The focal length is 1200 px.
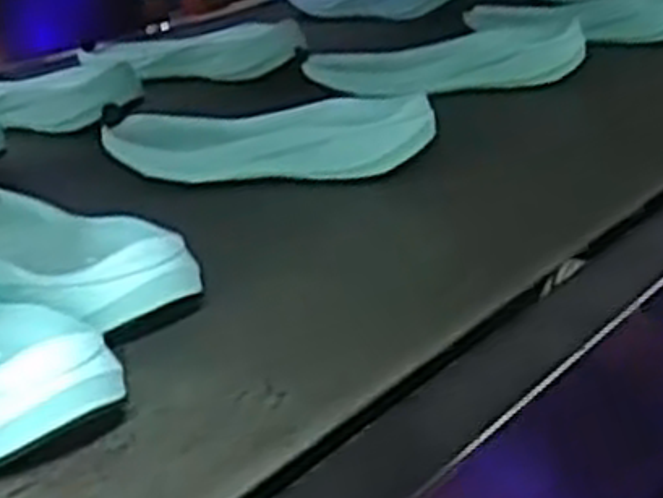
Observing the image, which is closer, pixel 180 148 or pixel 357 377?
pixel 357 377

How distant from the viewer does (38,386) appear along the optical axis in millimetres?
420

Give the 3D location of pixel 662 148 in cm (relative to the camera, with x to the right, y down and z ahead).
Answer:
(20.7, -6.3, 74.5)

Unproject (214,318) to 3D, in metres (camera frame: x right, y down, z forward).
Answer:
(-0.053, 0.031, 0.547)

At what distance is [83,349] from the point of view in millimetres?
433

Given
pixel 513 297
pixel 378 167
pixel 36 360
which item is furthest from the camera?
pixel 378 167

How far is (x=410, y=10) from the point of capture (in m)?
1.24

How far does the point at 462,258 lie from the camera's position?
0.59 metres

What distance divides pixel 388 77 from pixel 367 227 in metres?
0.30

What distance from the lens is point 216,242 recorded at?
2.127 ft

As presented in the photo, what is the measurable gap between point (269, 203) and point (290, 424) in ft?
0.93

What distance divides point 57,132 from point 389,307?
434 millimetres

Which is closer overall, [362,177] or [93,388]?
[93,388]

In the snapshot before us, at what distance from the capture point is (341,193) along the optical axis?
0.72 m

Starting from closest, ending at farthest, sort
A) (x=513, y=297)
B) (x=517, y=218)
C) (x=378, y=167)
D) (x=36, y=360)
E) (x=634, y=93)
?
1. (x=36, y=360)
2. (x=513, y=297)
3. (x=517, y=218)
4. (x=378, y=167)
5. (x=634, y=93)

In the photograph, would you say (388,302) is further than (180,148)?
No

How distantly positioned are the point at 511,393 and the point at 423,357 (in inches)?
2.08

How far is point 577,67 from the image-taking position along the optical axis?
921 millimetres

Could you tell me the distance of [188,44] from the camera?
3.542ft

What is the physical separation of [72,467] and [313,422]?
3.37 inches

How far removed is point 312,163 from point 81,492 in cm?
33.7

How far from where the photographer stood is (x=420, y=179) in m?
0.74

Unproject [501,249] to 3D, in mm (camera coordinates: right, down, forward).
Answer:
(84, 0, 590)
